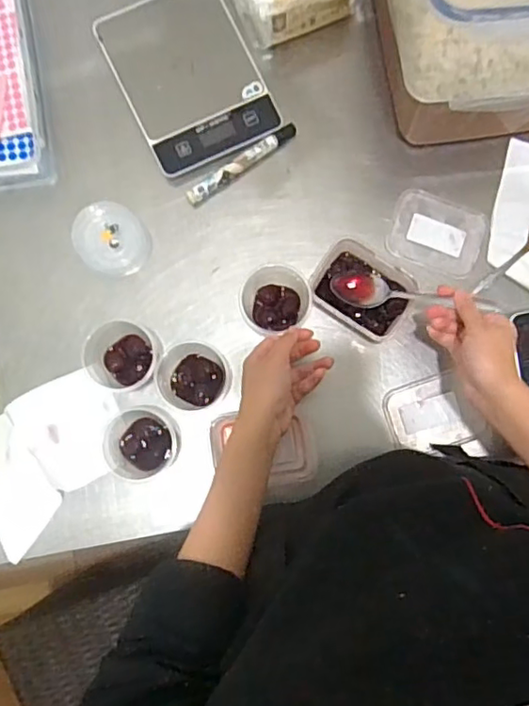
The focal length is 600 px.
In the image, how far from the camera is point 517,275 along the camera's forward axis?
670 millimetres

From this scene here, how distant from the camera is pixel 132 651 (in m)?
0.440

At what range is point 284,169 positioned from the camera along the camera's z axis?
703 millimetres

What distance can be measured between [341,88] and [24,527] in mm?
593

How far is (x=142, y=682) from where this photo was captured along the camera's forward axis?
427 millimetres

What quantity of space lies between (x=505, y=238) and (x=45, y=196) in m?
0.520

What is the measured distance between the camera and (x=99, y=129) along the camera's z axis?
0.711m

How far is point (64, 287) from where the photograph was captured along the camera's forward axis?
69.8cm

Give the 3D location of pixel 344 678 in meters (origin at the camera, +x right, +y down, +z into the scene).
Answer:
(0.058, 0.230, 0.411)

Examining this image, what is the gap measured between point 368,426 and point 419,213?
251 mm

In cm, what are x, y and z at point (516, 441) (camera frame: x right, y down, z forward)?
(22.0, 7.8, 50.2)

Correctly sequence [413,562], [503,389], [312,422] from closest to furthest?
[413,562] < [503,389] < [312,422]

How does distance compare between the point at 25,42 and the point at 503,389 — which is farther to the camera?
the point at 25,42

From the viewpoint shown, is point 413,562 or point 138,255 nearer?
point 413,562

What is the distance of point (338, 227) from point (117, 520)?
40.7cm

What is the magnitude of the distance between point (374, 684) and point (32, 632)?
0.701 metres

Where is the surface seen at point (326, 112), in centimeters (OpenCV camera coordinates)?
(7.4, -27.0, 69.6)

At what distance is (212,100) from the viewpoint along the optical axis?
707 millimetres

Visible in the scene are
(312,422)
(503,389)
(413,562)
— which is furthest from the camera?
(312,422)

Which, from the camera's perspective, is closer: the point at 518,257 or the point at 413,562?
the point at 413,562

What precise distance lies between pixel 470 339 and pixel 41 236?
0.474 meters

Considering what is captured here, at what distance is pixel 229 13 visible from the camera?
714mm

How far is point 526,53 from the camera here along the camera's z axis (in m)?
0.518
